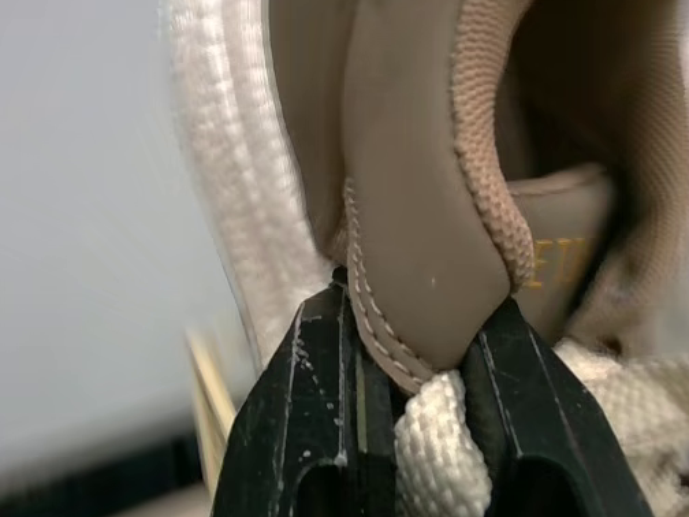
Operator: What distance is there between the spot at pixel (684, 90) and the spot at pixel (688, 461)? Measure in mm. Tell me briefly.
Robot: Straight line: 58 mm.
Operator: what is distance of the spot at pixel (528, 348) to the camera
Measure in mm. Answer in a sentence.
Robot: I'd say 65 mm.
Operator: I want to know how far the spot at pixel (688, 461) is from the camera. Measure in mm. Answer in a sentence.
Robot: I'd estimate 81 mm.
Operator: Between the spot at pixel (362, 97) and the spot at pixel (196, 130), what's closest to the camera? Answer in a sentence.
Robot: Pretty sure it's the spot at pixel (362, 97).
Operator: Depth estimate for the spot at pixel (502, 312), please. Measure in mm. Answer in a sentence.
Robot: It's about 70 mm away.
